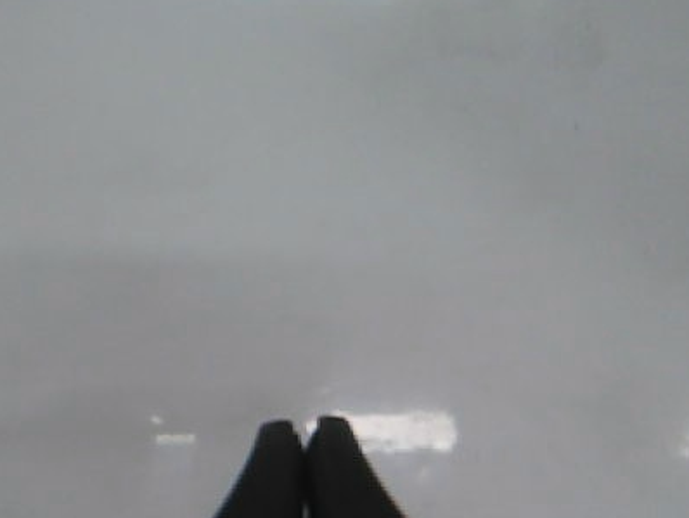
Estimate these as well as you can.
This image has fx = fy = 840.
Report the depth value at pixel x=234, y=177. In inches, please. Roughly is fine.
7 inches
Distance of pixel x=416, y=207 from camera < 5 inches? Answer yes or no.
no
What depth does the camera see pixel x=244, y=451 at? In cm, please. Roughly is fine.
18 centimetres
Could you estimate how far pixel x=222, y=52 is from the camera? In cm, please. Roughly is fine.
19 centimetres
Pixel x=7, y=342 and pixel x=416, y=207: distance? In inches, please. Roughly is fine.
4 inches
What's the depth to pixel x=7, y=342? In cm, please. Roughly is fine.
18 centimetres
